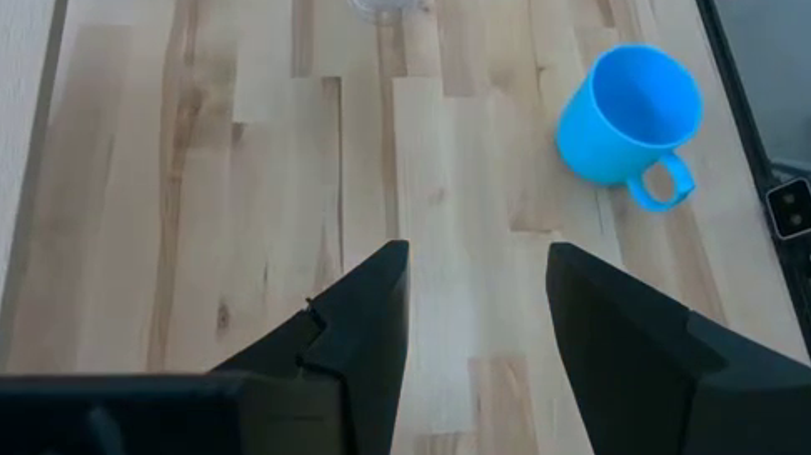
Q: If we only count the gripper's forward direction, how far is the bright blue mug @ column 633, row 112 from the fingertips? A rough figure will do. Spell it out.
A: thirty-five centimetres
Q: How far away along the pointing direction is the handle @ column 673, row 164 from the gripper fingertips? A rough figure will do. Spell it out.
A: twenty-six centimetres
